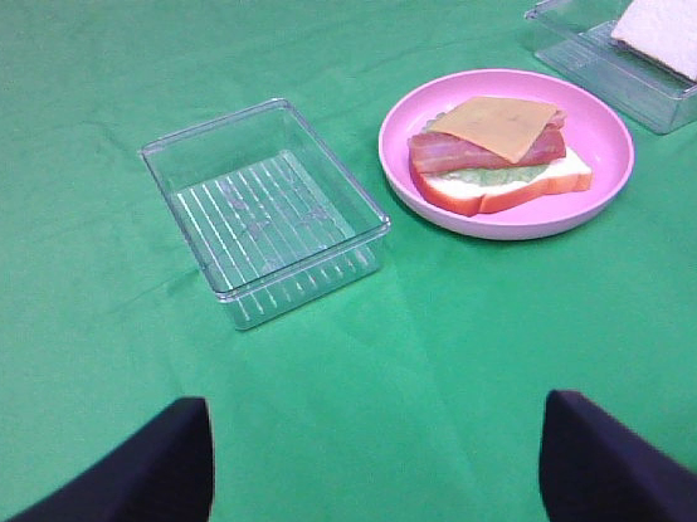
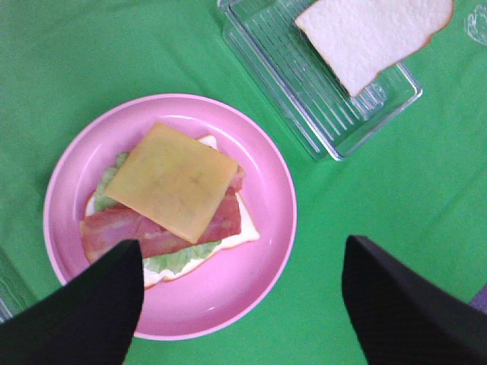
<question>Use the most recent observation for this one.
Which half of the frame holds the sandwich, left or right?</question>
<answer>left</answer>
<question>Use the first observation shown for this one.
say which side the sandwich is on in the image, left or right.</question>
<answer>right</answer>
